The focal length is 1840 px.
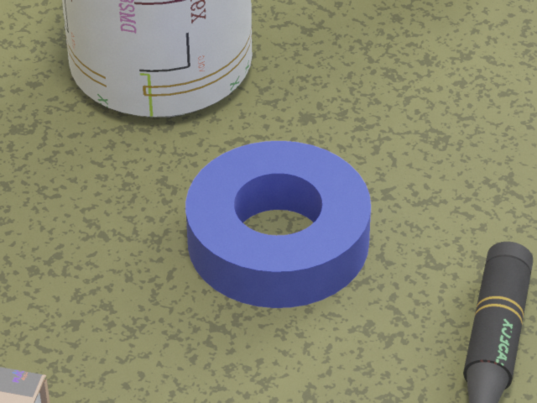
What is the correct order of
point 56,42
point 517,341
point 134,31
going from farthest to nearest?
point 56,42 → point 134,31 → point 517,341

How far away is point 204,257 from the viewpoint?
654 millimetres

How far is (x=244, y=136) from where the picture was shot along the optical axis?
0.72m

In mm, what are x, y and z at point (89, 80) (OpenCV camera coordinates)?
(-70, -47, 719)

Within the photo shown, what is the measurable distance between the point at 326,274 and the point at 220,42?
110 millimetres

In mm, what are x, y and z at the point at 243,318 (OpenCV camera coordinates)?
(-9, 41, 650)

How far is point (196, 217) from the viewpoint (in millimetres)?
659

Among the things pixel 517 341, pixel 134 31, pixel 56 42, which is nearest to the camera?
pixel 517 341

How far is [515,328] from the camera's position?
24.73 inches

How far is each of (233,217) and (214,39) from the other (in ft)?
0.26

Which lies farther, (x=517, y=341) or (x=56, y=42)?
(x=56, y=42)

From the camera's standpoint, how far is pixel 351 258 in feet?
2.15

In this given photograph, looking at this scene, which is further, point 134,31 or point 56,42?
point 56,42

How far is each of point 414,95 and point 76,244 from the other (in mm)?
152

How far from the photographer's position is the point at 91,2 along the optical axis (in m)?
0.69

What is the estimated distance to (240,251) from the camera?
64.7 centimetres

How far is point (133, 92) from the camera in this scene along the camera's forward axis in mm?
710

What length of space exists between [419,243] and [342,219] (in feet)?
0.12

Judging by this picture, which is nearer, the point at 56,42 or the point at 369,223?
the point at 369,223

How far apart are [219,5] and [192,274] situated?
0.341 feet

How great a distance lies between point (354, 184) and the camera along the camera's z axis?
2.201ft

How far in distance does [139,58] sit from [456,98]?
129 millimetres

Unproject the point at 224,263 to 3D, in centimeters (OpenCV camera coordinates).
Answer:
(-1.5, 2.2, 64.6)
